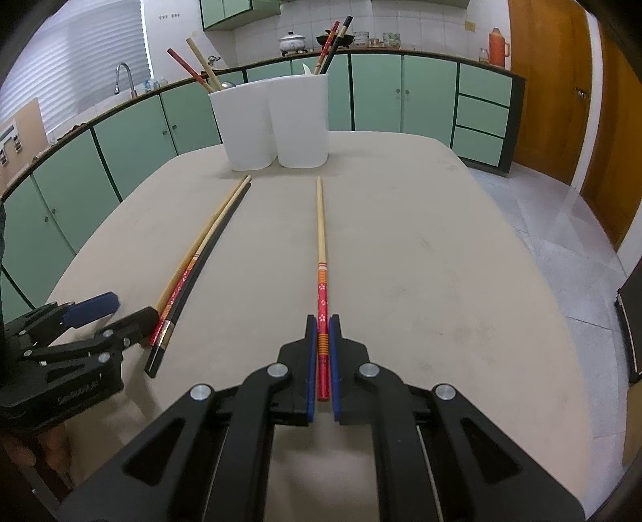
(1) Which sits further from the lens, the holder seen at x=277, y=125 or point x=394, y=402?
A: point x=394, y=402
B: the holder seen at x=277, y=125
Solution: B
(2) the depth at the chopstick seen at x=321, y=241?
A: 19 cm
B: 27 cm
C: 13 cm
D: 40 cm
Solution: A
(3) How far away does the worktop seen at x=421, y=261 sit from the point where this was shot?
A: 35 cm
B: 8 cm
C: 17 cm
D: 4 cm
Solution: C
